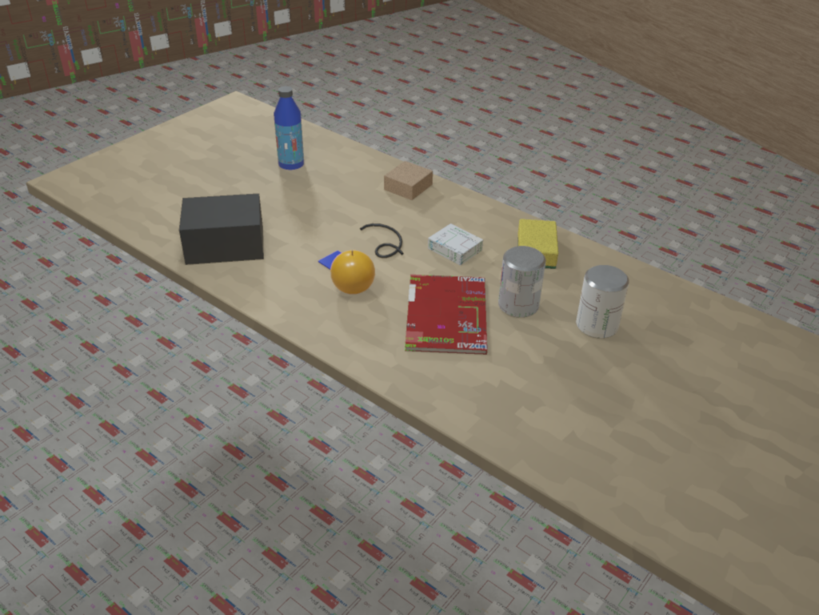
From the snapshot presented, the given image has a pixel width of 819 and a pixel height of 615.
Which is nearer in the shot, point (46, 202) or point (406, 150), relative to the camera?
point (46, 202)

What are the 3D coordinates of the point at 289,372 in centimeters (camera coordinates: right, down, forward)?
(-35.0, 19.0, 246.1)

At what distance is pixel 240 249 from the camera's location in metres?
1.611

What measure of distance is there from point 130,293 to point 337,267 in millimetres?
1445

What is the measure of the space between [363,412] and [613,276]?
3.566ft

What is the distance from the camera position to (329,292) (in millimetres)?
1558

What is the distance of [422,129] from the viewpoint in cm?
364.6

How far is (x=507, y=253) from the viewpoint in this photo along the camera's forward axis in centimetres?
147.4

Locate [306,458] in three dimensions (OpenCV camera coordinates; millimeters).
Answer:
(-269, 394, 2212)

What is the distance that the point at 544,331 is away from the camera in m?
1.482

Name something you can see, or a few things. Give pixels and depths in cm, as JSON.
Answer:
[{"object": "book", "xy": [446, 315], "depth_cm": 149.8}, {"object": "box", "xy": [455, 244], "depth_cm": 163.8}]

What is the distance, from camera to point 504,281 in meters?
1.481

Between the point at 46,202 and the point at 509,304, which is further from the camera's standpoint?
the point at 46,202

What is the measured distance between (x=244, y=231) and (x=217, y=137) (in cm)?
52.0

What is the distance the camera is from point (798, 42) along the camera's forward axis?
328.1 cm

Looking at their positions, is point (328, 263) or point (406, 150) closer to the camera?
point (328, 263)

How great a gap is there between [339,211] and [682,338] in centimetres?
73.6

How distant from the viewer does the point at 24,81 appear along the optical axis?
12.509 ft
